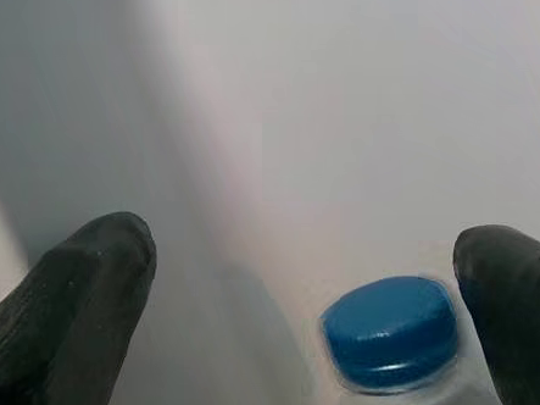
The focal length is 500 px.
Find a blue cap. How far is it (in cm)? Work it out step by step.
Location: (391, 331)
Endpoints: (330, 356), (455, 314)
Size in pixels = √((455 - 330)² + (356 - 314)²) = 132 px
Actual size ≈ 2.6 cm
Depth = focal length × actual size / size in pixels = 500 × 2.6 / 132 = 9.8 cm
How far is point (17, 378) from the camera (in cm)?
5.7
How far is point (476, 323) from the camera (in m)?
0.092
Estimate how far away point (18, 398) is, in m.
0.057
